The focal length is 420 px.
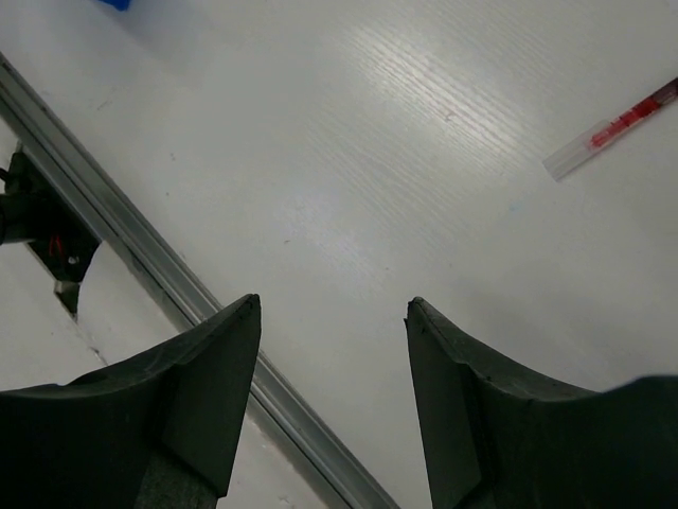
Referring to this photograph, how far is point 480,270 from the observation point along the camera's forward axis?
303 millimetres

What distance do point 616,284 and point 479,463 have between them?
0.816ft

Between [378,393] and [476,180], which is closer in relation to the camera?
[476,180]

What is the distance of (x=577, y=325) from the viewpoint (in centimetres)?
27.7

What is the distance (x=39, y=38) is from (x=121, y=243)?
0.281m

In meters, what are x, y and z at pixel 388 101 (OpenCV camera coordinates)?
(0.030, -0.115, 0.318)

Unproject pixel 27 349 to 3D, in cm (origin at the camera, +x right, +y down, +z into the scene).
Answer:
(-49.8, 15.1, 63.6)

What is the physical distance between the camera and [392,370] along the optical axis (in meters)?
0.348

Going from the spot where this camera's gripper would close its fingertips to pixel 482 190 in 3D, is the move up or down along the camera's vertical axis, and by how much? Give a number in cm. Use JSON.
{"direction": "up", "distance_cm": 6.2}

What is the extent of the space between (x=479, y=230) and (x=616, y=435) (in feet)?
0.893

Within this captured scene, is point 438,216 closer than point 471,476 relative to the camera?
No

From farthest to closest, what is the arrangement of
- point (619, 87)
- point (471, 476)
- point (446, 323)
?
point (619, 87)
point (446, 323)
point (471, 476)

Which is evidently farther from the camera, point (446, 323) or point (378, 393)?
point (378, 393)

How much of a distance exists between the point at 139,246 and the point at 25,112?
273 mm

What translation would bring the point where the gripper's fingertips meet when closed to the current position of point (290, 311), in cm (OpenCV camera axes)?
(-4.8, 3.7, 23.9)

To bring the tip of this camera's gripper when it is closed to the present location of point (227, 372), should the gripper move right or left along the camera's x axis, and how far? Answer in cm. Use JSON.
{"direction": "left", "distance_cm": 2.7}

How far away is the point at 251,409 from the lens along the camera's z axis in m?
0.429

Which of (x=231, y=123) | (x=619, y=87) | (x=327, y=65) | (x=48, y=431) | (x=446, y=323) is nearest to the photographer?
(x=48, y=431)

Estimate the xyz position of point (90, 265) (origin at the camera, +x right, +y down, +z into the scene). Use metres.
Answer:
(-0.322, 0.018, 0.514)

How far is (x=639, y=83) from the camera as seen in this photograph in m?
0.245

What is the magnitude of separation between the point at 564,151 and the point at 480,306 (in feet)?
0.395

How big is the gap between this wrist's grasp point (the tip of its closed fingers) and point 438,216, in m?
0.184

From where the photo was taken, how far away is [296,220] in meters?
0.372

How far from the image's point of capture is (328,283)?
0.365 m

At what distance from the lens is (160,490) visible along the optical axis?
0.076m

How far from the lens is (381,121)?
322 mm

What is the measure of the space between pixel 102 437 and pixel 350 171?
30.0 centimetres
